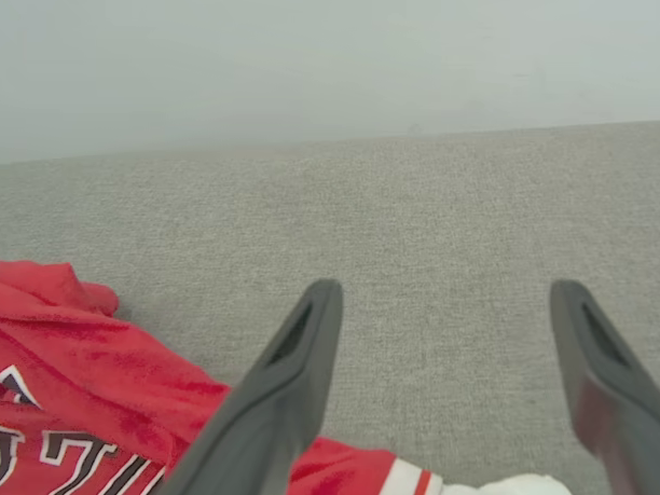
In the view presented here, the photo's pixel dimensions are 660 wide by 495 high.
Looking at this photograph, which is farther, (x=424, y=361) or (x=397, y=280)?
(x=397, y=280)

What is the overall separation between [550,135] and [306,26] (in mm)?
286

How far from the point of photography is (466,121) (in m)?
0.59

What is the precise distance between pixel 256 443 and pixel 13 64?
26.47 inches

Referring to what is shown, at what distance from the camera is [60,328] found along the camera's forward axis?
9.06 inches

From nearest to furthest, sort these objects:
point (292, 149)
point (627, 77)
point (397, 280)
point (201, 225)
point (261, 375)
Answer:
point (261, 375) < point (397, 280) < point (201, 225) < point (292, 149) < point (627, 77)

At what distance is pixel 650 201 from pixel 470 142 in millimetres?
147

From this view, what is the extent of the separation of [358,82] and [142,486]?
472 millimetres

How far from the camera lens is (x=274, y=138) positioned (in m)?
0.64

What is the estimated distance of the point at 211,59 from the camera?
0.59 m

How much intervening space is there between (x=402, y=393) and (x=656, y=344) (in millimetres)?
120

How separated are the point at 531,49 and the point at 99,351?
50.0cm

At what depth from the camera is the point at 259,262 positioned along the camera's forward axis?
0.31m

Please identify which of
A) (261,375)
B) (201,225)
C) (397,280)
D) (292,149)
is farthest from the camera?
(292,149)

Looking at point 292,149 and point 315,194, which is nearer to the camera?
point 315,194

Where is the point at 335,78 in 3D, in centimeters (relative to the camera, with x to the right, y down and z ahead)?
(0.9, -18.4, 58.3)

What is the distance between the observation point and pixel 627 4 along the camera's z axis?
491mm

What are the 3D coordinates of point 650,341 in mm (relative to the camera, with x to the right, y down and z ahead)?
(148, 43, 219)

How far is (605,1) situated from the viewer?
1.615ft

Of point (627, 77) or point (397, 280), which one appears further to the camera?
point (627, 77)

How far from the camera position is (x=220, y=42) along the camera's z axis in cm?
57.7

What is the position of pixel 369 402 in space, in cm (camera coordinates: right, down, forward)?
(1.7, 6.6, 22.3)

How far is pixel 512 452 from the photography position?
0.19 meters
